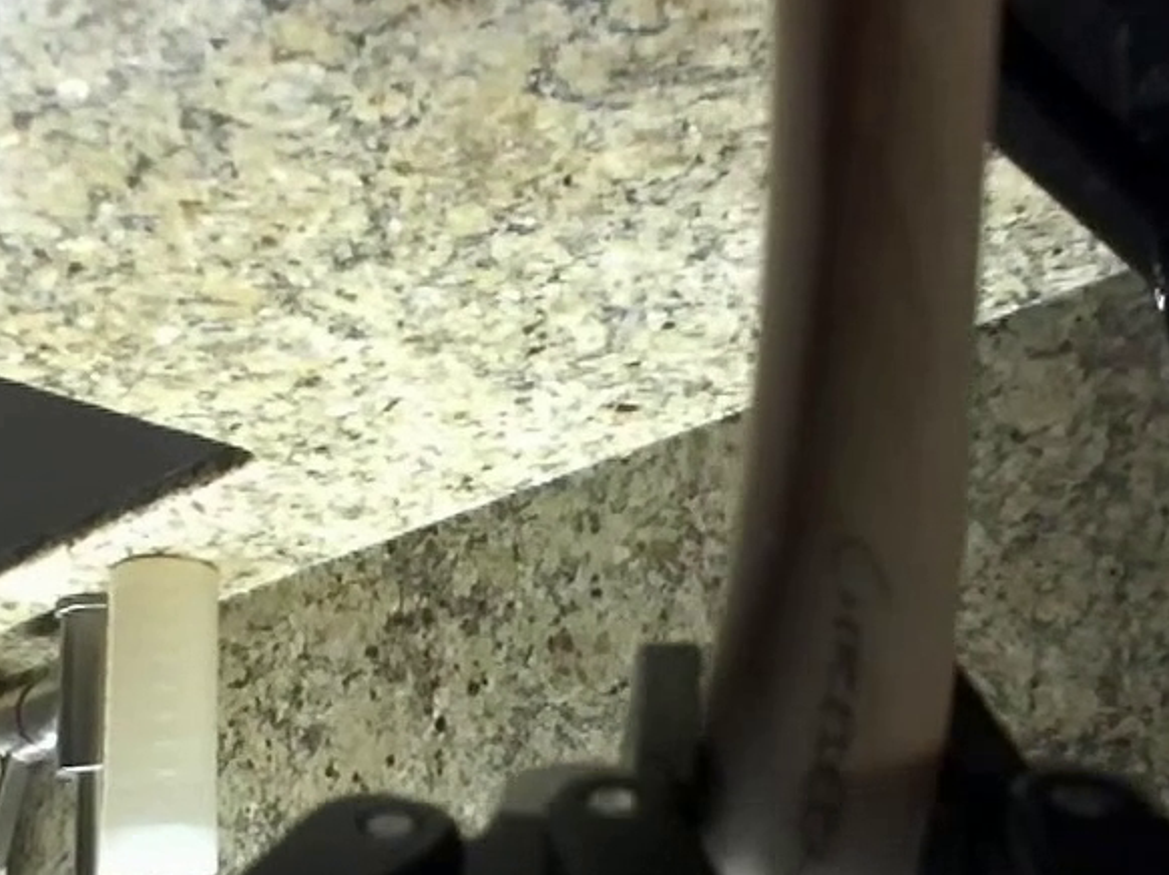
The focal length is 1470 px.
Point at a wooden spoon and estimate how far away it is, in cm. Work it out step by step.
Position in the image: (870, 376)
Edge pixels: (754, 397), (967, 413)
Size in the image = √((967 − 754)² + (413 − 397)²) = 214 px
Real size ≈ 2.0 cm
Distance from the camera = focal length × real size ÷ size in the image = 1470 × 2.0 ÷ 214 = 13.7 cm
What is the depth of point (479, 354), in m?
0.61
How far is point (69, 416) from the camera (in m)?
0.84
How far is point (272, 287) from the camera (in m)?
0.54
